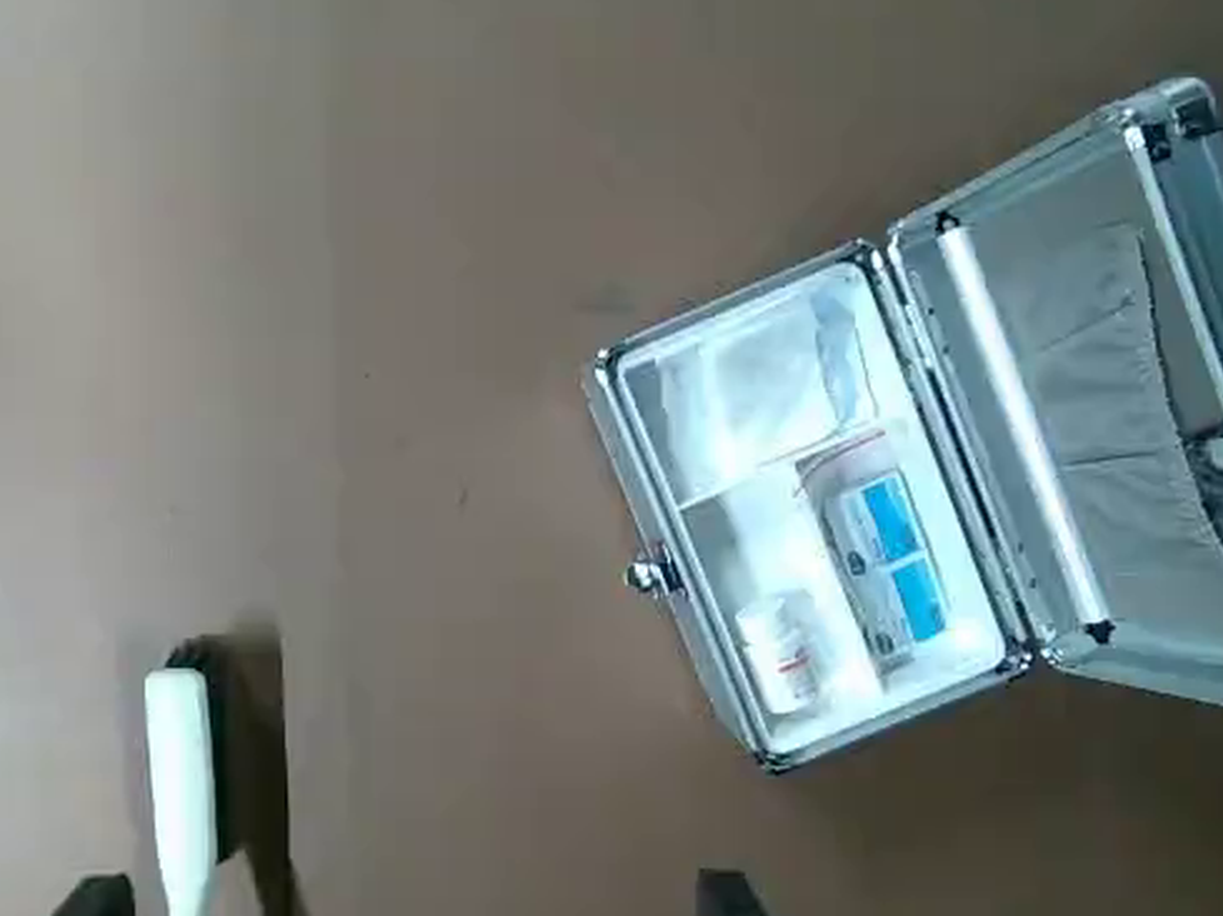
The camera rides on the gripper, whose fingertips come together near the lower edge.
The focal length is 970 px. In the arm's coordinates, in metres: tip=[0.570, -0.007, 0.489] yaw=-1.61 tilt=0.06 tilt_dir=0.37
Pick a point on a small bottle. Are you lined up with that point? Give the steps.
Small bottle: at (771, 639)
Going straight down, the gripper lands at: (484, 578)
Gap right in the image ≈ 0.158 m
Gap up in the image ≈ -0.024 m
Image right, in the arm's axes = (cos(yaw), sin(yaw)) = (cos(-1.61), sin(-1.61)) = (-0.039, -0.999)
Image up, in the arm's axes = (-sin(yaw), cos(yaw)) = (0.999, -0.039)
Move = gap right × image right + gap up × image up = 0.158 × (-0.039, -0.999) + (-0.024) × (0.999, -0.039) = (-0.030, -0.157) m
Goal = tip + move = (0.570, -0.007) + (-0.030, -0.157) = (0.540, -0.164) m
Distance to move = √((-0.030)² + (-0.157)²) = 0.160 m
Lined up (within 0.02 m)? 0.160 ≥ 0.02, so no
